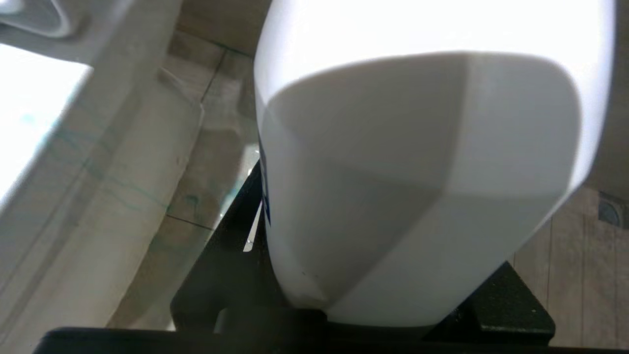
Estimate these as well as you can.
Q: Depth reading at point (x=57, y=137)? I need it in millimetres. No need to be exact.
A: 172 mm
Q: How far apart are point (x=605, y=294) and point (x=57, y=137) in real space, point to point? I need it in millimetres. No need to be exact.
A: 978 mm
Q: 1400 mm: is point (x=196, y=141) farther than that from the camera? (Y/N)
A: N
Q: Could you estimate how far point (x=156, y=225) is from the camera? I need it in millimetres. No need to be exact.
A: 548 mm
